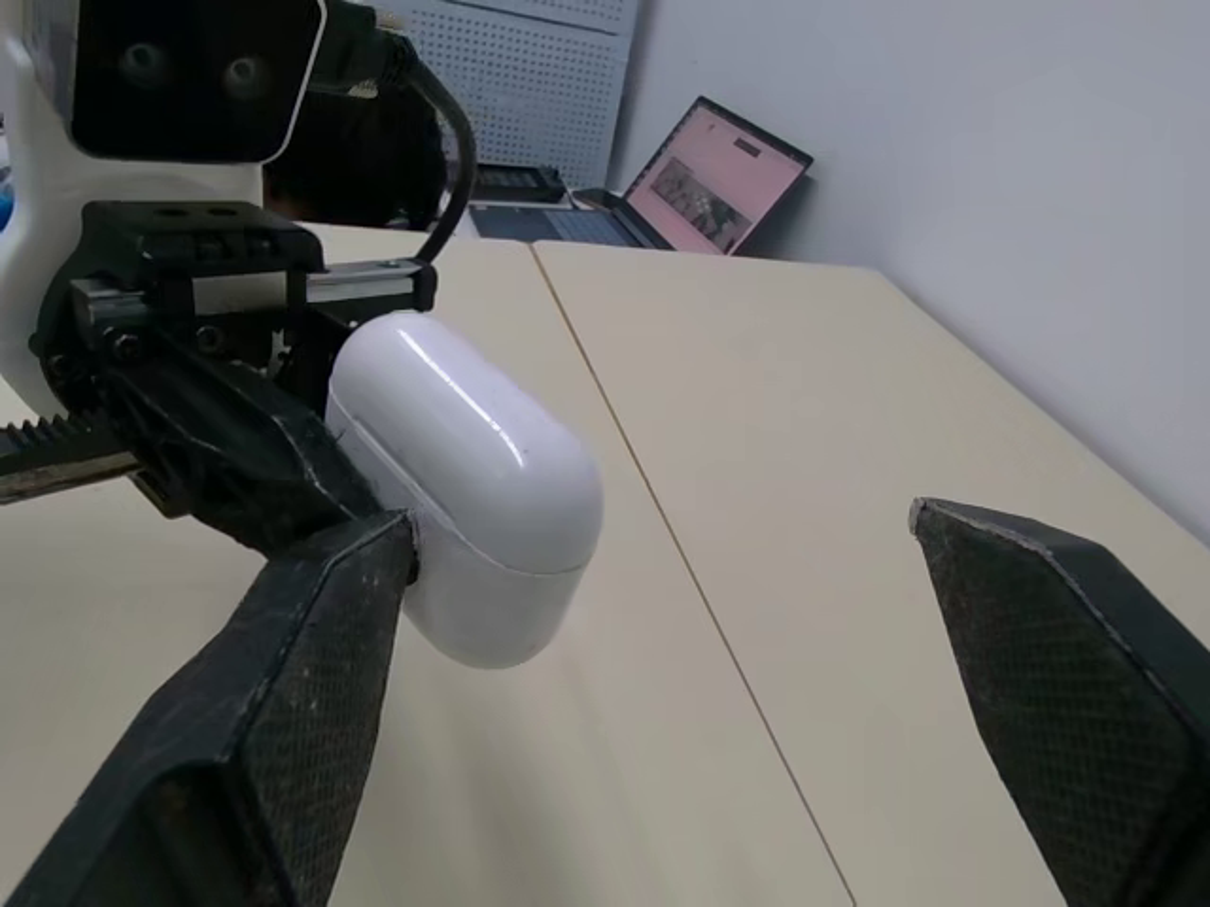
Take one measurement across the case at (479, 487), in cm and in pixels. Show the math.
True size ≈ 5.6 cm
Edges: (407, 312), (545, 646)
Size in the image = √((545 - 407)² + (646 - 312)²) = 361 px
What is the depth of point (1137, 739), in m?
0.061
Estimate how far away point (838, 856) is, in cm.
27.6
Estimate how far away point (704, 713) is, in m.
0.314
